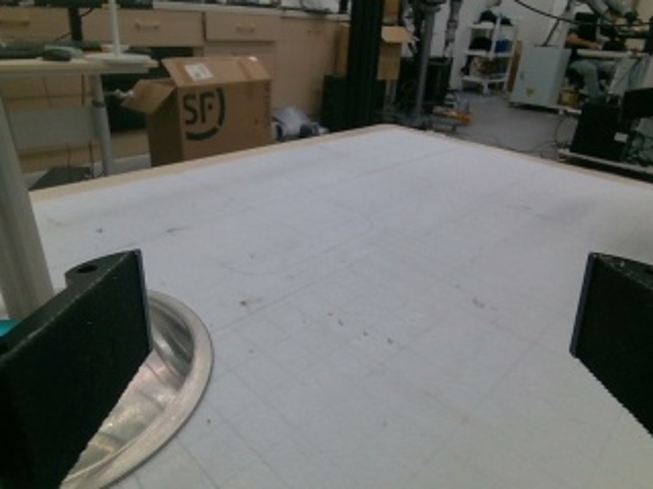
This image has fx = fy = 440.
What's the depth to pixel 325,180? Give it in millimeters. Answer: 497
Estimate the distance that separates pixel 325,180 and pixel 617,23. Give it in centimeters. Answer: 525.9
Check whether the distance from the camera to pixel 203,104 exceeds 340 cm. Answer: no
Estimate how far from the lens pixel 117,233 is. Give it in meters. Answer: 0.339
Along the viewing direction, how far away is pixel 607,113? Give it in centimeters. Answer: 287.5
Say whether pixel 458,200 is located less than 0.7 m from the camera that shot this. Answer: yes
